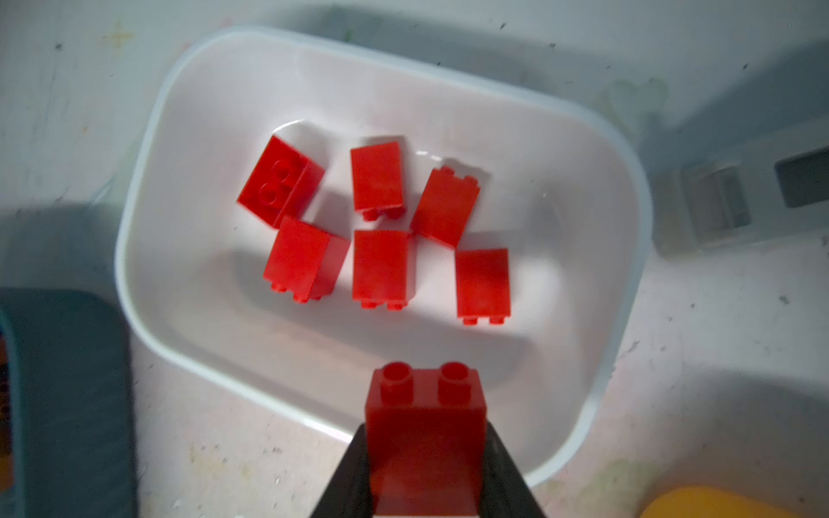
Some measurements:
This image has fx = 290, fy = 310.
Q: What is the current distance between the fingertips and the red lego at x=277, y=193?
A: 15.9cm
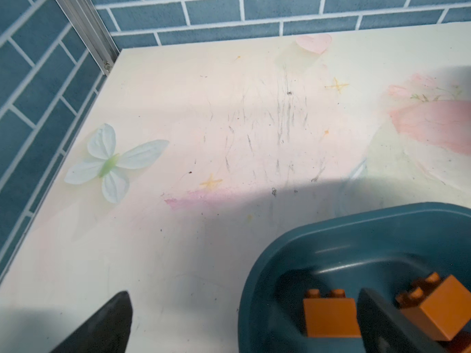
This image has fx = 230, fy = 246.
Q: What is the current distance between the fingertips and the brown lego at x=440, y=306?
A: 13.1cm
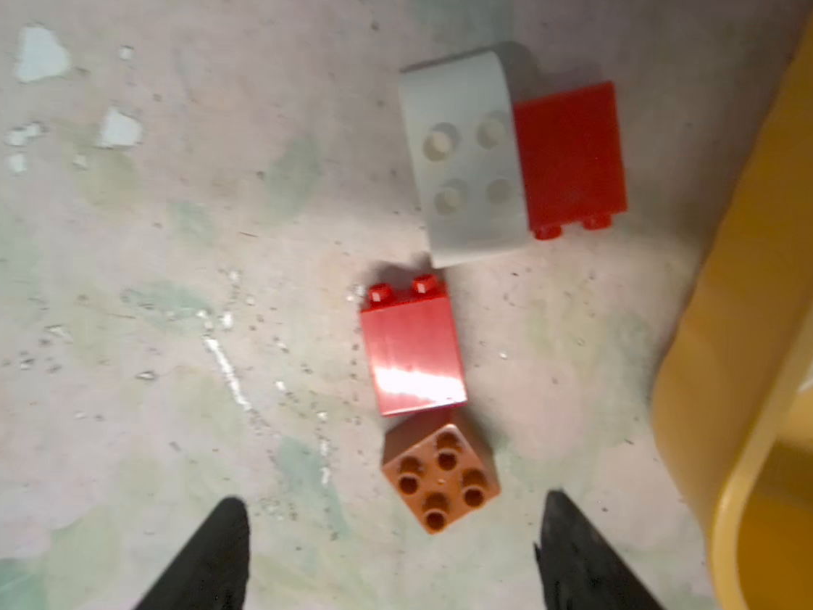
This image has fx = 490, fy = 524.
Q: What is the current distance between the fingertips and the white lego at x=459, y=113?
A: 10.3cm
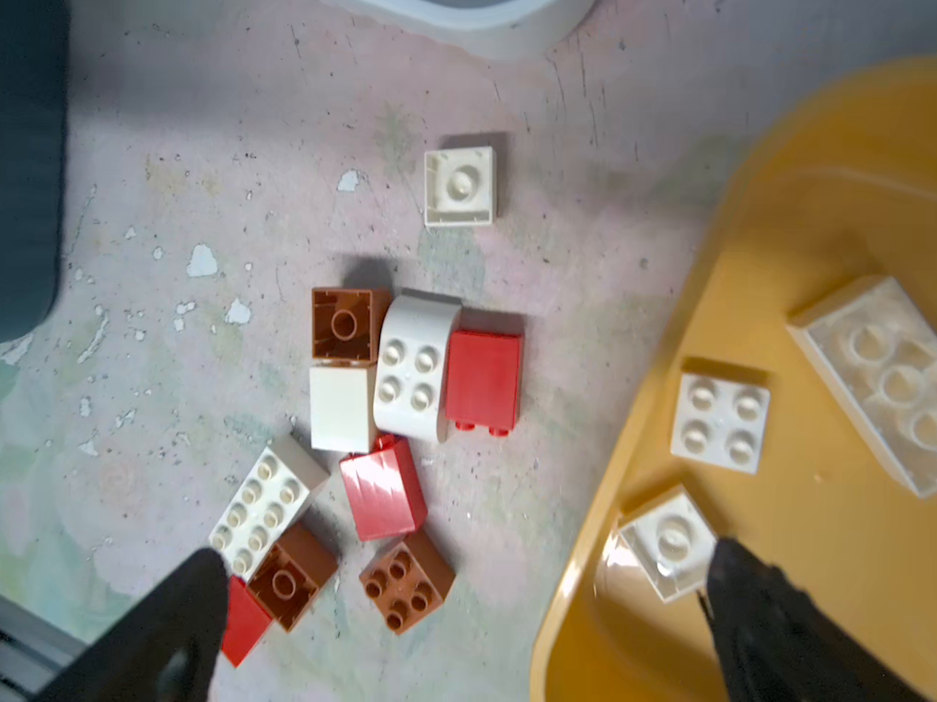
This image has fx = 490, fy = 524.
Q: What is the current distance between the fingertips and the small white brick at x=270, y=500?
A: 18.8cm
